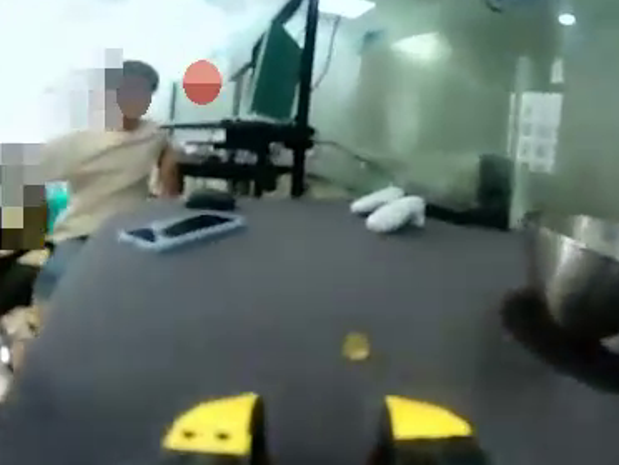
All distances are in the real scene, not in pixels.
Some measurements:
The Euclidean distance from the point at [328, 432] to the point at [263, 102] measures 792mm.
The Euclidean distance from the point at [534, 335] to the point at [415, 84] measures 864mm.
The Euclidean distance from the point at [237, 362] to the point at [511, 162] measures 687mm.
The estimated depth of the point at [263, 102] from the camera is 810mm.
